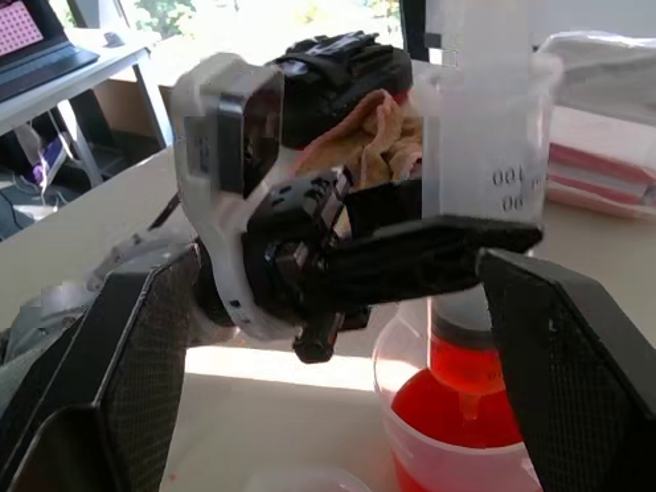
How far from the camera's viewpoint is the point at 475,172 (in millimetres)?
174

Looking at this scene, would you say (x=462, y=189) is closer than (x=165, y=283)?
No

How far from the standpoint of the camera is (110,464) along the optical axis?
0.061 m

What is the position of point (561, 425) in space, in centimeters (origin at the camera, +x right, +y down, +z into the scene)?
(3.2, 2.5, 7.4)

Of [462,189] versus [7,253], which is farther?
[7,253]

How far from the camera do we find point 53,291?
24.5cm

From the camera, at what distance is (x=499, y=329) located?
97mm

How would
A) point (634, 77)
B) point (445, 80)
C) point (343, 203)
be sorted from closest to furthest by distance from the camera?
point (445, 80) → point (343, 203) → point (634, 77)

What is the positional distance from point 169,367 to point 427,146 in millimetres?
128

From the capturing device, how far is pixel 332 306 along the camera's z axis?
0.686ft

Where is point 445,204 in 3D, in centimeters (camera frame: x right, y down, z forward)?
(4.1, -1.5, 18.5)

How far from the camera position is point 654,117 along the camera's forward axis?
20.80 inches

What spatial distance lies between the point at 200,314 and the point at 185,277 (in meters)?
0.136

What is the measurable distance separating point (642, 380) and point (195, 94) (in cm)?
15.3

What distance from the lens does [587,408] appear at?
69mm

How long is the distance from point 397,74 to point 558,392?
2.254 ft

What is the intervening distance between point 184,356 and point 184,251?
1.9 centimetres

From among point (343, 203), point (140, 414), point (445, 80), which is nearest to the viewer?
point (140, 414)

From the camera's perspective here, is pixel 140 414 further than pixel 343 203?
No

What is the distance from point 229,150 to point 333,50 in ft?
1.794

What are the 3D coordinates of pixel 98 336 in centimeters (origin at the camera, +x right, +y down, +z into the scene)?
(-3.0, 1.2, 6.5)

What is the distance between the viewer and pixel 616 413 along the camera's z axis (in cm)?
6.3

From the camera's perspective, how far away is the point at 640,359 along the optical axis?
6.6 centimetres
